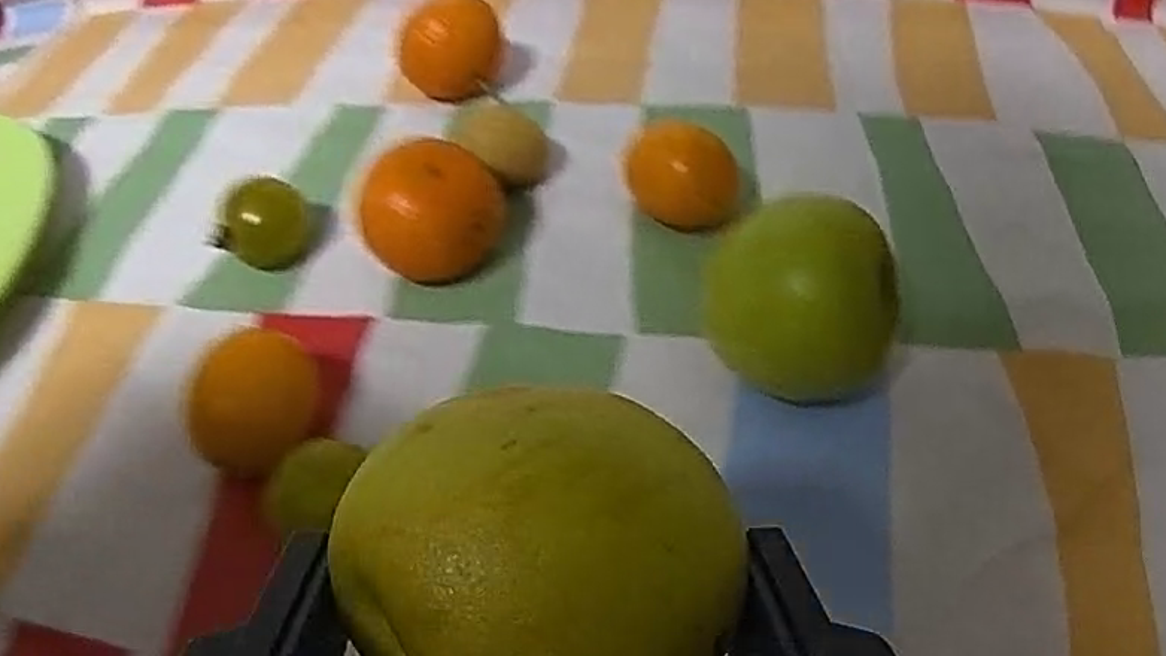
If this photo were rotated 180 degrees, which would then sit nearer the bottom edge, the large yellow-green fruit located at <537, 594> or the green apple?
the green apple
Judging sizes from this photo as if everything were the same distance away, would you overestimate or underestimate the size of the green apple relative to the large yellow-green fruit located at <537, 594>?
underestimate
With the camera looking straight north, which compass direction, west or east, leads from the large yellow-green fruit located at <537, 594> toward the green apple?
east
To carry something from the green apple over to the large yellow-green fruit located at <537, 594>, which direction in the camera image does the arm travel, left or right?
left
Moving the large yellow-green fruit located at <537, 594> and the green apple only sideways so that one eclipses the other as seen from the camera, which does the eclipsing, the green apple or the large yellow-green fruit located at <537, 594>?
the large yellow-green fruit
